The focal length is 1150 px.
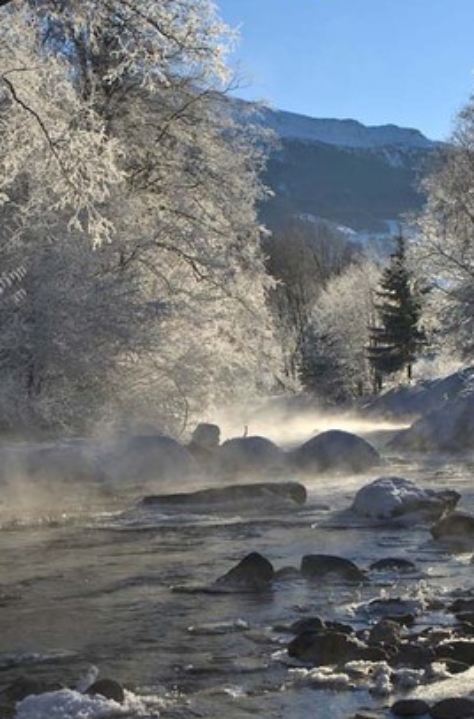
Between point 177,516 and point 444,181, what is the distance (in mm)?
34179

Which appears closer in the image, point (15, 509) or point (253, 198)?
point (15, 509)

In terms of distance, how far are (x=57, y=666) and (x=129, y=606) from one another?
1703mm

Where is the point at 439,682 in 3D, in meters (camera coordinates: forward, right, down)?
(5.34, 0.95, 1.51)

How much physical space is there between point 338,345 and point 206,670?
5724 cm

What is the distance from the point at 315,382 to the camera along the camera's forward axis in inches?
2398

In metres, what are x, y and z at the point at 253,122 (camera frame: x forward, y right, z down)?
(25.32, 0.33, -5.04)

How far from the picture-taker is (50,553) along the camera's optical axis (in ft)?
31.5

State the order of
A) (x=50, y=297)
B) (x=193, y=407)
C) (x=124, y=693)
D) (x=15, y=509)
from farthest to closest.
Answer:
1. (x=193, y=407)
2. (x=50, y=297)
3. (x=15, y=509)
4. (x=124, y=693)

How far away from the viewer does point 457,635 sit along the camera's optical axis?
246 inches

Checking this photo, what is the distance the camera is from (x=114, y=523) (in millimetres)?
11739

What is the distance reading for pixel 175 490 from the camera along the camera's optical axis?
15245mm

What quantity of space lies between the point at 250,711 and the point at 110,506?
29.2 feet

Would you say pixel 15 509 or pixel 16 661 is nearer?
pixel 16 661

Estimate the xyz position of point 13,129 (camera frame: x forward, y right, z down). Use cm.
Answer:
(1181, -227, -232)

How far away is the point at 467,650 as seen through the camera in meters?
5.75

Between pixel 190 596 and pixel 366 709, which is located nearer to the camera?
pixel 366 709

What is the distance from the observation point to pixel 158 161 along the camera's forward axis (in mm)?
22379

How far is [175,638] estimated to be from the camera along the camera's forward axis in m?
6.32

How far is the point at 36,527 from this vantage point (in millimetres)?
11417

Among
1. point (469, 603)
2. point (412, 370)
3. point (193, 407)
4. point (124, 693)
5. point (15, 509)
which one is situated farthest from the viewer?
point (412, 370)

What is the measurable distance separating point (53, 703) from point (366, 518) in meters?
7.91

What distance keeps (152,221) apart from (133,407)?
3422mm
